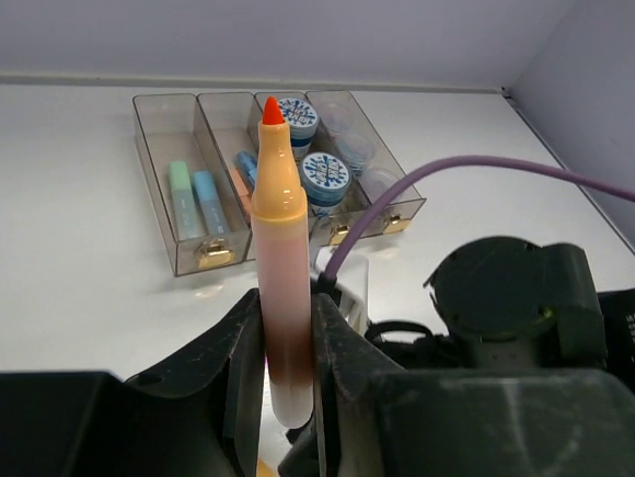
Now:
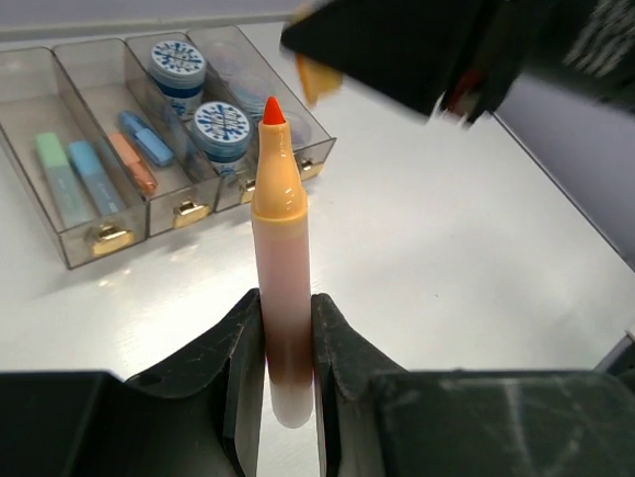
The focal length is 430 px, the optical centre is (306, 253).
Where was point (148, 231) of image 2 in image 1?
[245, 255]
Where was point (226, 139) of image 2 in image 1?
[326, 186]
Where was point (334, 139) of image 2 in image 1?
[424, 199]
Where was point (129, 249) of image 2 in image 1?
[227, 268]
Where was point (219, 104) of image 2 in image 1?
[325, 155]
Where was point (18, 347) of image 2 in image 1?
[124, 332]
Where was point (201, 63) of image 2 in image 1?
[315, 119]
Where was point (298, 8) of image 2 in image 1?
[407, 80]
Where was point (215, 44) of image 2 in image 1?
[328, 105]
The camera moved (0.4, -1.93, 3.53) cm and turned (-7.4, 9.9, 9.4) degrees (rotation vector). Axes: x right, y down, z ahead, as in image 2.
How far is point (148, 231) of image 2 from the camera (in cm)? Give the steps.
Same point in image 1: (245, 255)
Lens distortion: small
Corrected for the turn = (245, 255) rotated by (7.4, -9.9, -9.4) degrees = (163, 215)
Disparity in y = 215 - 231 = -16 px
Pixels from centre = 215 - 253 = -38 px
Depth = (focal length * move down - pixels from centre * move ahead) / disparity = (430 * (-1.93) - (-38) * 3.53) / (-16) = (-829.9 - (-134.14)) / (-16) = -695.76 / (-16) = 43.5 cm
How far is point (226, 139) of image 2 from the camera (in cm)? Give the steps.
Same point in image 1: (326, 186)
Lens distortion: small
Corrected for the turn = (326, 186) rotated by (7.4, -9.9, -9.4) degrees = (235, 131)
Disparity in x = 235 - 226 = 9 px, too small to triangulate
Depth by eye ≈ 44.4 cm
